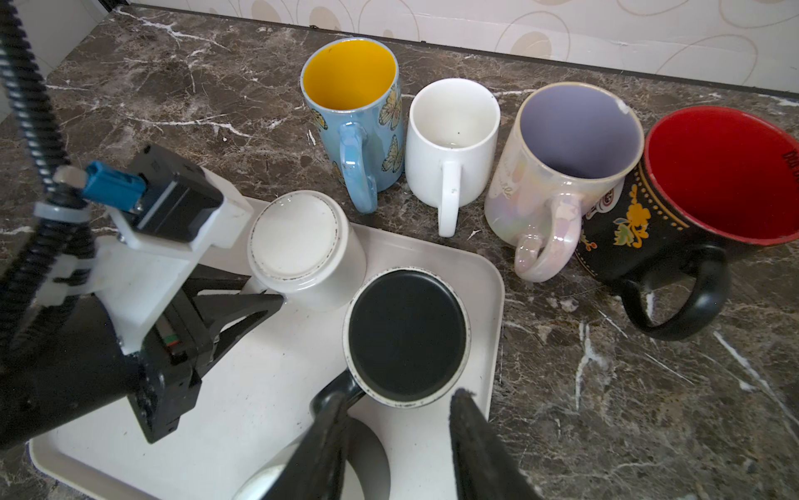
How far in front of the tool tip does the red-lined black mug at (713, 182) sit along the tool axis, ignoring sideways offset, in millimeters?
About 164 mm.
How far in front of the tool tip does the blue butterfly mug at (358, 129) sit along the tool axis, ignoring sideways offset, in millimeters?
About 184 mm.
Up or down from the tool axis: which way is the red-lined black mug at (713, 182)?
Move the gripper up.
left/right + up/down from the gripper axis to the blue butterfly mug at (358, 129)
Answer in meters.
It's 0.030 m left and 0.065 m up.
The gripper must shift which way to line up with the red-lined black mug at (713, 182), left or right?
right
